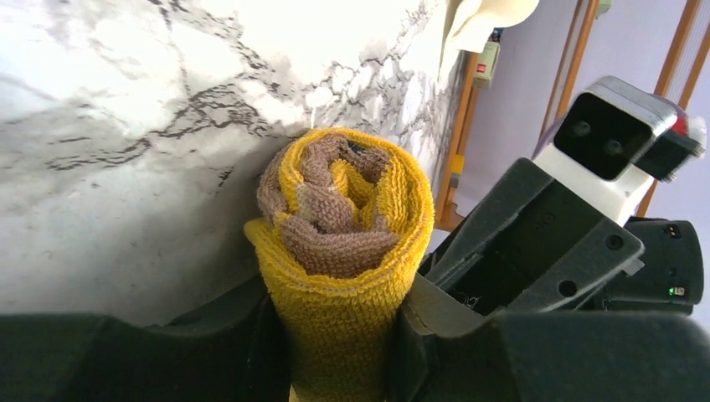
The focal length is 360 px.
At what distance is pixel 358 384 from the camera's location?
0.334 ft

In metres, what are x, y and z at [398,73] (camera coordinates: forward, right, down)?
(0.260, 0.029, -0.095)

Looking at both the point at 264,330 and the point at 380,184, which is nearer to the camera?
the point at 264,330

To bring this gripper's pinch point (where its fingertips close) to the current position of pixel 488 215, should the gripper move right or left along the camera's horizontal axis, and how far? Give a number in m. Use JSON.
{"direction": "right", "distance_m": 0.077}

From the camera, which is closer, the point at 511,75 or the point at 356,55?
the point at 356,55

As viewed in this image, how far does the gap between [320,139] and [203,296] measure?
0.205 feet

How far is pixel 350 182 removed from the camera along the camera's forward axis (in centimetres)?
11.0

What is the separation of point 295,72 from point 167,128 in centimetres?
6.0

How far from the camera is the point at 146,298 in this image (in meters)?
0.094

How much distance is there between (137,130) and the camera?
80 millimetres

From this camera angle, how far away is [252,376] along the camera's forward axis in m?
0.074

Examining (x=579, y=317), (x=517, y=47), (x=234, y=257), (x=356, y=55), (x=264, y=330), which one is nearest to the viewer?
(x=579, y=317)

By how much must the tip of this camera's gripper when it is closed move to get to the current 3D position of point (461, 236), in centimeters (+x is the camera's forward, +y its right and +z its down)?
(3.8, 6.1, -0.2)

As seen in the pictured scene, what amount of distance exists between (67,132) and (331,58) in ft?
0.366

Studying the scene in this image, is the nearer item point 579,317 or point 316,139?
point 579,317

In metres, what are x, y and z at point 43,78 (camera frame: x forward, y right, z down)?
(0.061, -0.054, -0.022)

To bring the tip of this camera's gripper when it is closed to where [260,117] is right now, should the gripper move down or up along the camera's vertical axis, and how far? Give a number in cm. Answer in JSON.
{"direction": "up", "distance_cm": 4.8}

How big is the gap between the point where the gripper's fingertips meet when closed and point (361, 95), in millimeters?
96

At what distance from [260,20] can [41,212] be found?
0.254 feet

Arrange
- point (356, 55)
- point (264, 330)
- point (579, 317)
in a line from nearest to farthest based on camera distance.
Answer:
point (579, 317), point (264, 330), point (356, 55)

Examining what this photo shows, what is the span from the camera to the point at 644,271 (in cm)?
23.3

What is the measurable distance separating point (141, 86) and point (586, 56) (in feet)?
2.280

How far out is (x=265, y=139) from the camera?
0.416 ft

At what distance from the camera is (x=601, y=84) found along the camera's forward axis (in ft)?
0.616

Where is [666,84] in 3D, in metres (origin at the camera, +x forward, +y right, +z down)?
(0.523, 0.448, -0.177)

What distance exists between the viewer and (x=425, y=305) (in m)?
0.083
